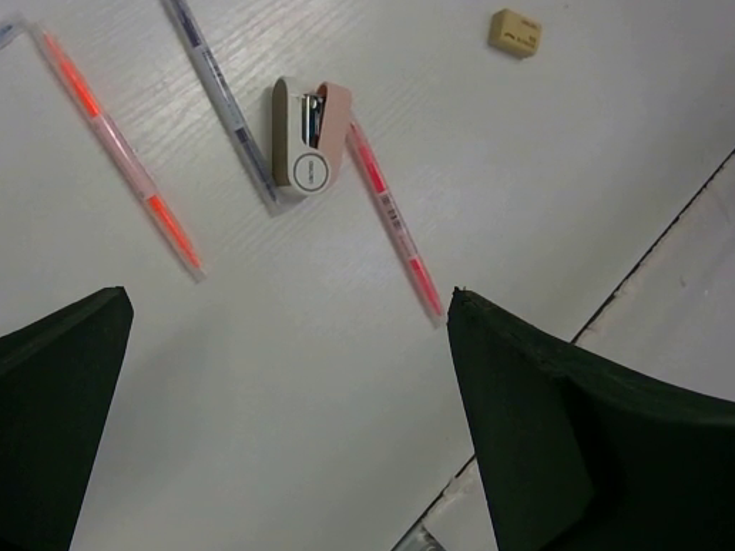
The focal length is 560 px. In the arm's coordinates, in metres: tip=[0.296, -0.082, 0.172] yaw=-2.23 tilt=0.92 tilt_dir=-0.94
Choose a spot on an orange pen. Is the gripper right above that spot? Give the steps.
Orange pen: pixel (120, 154)
Spot straight below the gripper: (193, 268)
Gap right in the picture ~ -0.037 m
Gap up in the picture ~ 0.060 m
Picture right, in the arm's axes = (cos(yaw), sin(yaw)) = (cos(-2.23), sin(-2.23)) = (-0.612, -0.790)
Picture up, in the arm's axes = (-sin(yaw), cos(yaw)) = (0.790, -0.612)
Move = gap right * picture right + gap up * picture up = -0.037 * (-0.612, -0.790) + 0.060 * (0.790, -0.612) = (0.070, -0.007) m
New position = tip + move = (0.296, -0.082) + (0.070, -0.007) = (0.366, -0.089) m
Distance to move = sqrt(0.070**2 + (-0.007)**2) = 0.070 m
Lined up (within 0.02 m)? 0.070 >= 0.02, so no
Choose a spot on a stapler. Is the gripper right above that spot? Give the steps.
Stapler: pixel (311, 138)
Spot straight below the gripper: (193, 268)
Gap right in the picture ~ 0.063 m
Gap up in the picture ~ 0.070 m
Picture right, in the arm's axes = (cos(yaw), sin(yaw)) = (cos(-2.23), sin(-2.23)) = (-0.612, -0.790)
Picture up, in the arm's axes = (-sin(yaw), cos(yaw)) = (0.790, -0.612)
Move = gap right * picture right + gap up * picture up = 0.063 * (-0.612, -0.790) + 0.070 * (0.790, -0.612) = (0.017, -0.093) m
New position = tip + move = (0.296, -0.082) + (0.017, -0.093) = (0.313, -0.175) m
Distance to move = sqrt(0.017**2 + (-0.093)**2) = 0.095 m
Lined up (within 0.02 m)? 0.095 >= 0.02, so no
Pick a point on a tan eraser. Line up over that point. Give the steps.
Tan eraser: pixel (516, 30)
Spot straight below the gripper: (193, 268)
Gap right in the picture ~ 0.214 m
Gap up in the picture ~ 0.152 m
Picture right, in the arm's axes = (cos(yaw), sin(yaw)) = (cos(-2.23), sin(-2.23)) = (-0.612, -0.790)
Picture up, in the arm's axes = (-sin(yaw), cos(yaw)) = (0.790, -0.612)
Move = gap right * picture right + gap up * picture up = 0.214 * (-0.612, -0.790) + 0.152 * (0.790, -0.612) = (-0.011, -0.262) m
New position = tip + move = (0.296, -0.082) + (-0.011, -0.262) = (0.285, -0.344) m
Distance to move = sqrt((-0.011)**2 + (-0.262)**2) = 0.262 m
Already lined up (within 0.02 m)? 0.262 >= 0.02, so no
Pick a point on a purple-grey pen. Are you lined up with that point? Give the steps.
Purple-grey pen: pixel (211, 84)
Spot straight below the gripper: (193, 268)
Gap right in the picture ~ 0.011 m
Gap up in the picture ~ 0.101 m
Picture right, in the arm's axes = (cos(yaw), sin(yaw)) = (cos(-2.23), sin(-2.23)) = (-0.612, -0.790)
Picture up, in the arm's axes = (-sin(yaw), cos(yaw)) = (0.790, -0.612)
Move = gap right * picture right + gap up * picture up = 0.011 * (-0.612, -0.790) + 0.101 * (0.790, -0.612) = (0.073, -0.071) m
New position = tip + move = (0.296, -0.082) + (0.073, -0.071) = (0.369, -0.153) m
Distance to move = sqrt(0.073**2 + (-0.071)**2) = 0.102 m
Lined up (within 0.02 m)? 0.102 >= 0.02, so no
